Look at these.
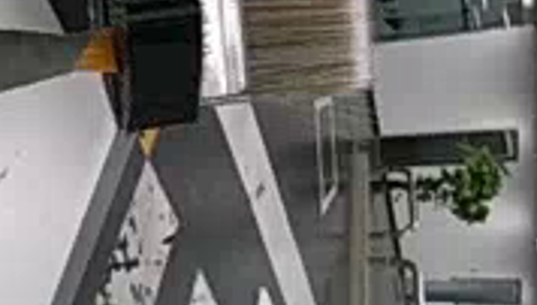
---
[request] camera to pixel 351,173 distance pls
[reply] 8.69 m
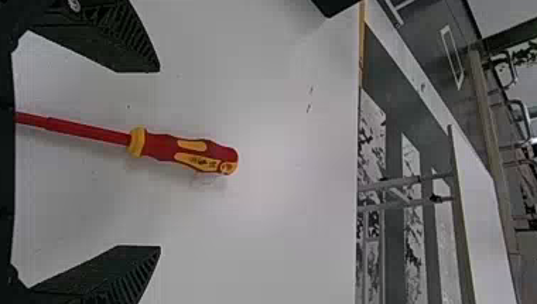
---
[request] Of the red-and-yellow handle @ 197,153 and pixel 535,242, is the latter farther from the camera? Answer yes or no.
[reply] yes
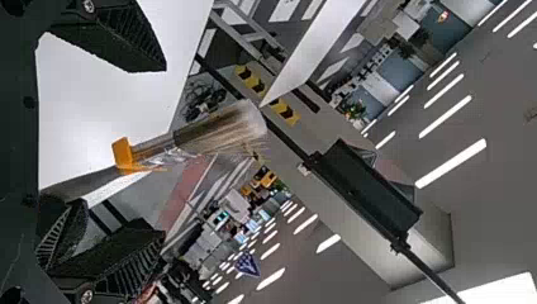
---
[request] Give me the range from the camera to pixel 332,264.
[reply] 4.88 m
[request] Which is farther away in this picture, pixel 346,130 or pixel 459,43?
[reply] pixel 459,43
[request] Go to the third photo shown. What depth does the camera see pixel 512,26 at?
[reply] 7.07 m
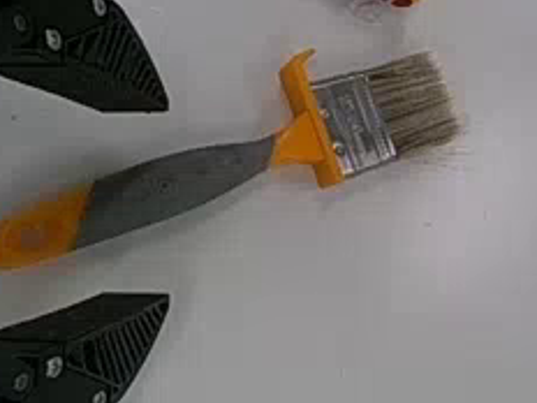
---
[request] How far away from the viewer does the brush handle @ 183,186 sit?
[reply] 0.21 m
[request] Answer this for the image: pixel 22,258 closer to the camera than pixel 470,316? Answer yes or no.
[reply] yes
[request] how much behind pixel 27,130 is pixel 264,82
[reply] 0.04 m
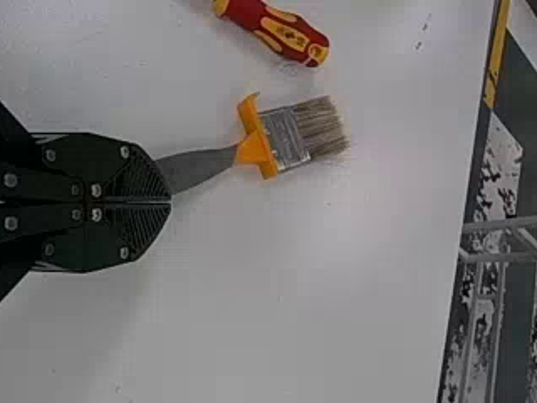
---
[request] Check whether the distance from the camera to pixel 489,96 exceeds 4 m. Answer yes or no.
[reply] no
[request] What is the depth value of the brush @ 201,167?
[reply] 0.24 m
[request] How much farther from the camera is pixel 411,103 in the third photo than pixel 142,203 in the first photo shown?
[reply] 7.41 m
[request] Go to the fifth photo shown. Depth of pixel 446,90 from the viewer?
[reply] 0.46 m
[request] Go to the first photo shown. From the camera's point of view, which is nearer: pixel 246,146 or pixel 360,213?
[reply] pixel 246,146
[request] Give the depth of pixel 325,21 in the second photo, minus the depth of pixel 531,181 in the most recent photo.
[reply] -1.75 m
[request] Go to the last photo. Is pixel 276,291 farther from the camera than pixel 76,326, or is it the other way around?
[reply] pixel 276,291
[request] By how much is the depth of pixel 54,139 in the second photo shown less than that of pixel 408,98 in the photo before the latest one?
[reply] 0.03 m
